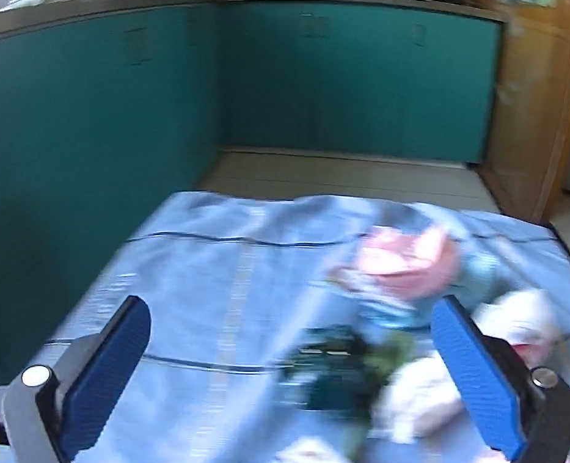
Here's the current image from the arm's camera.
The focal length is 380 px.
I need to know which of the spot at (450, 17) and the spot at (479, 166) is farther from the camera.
the spot at (479, 166)

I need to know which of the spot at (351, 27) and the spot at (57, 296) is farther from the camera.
the spot at (351, 27)

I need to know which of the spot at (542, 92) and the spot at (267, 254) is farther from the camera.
the spot at (542, 92)

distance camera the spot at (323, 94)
around 163 centimetres

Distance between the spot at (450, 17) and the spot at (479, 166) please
around 75 centimetres

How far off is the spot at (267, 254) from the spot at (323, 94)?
around 139 centimetres

